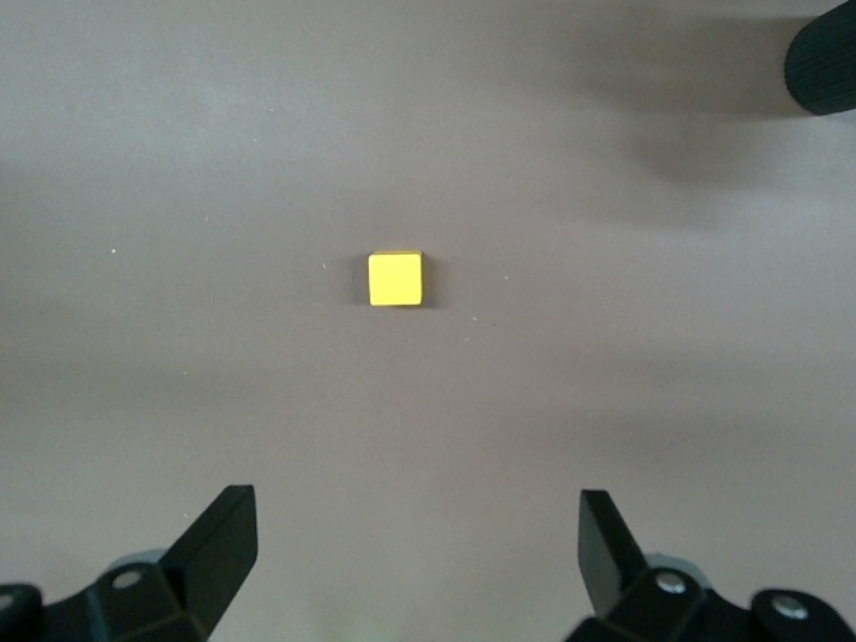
- Q: lateral offset of the yellow block seen at (x=393, y=271) from the end effector's fingertips. Answer in inches.
= 2 to the left
- Estimate the camera's range to the yellow block seen at (x=393, y=271). Answer in inches.
= 21
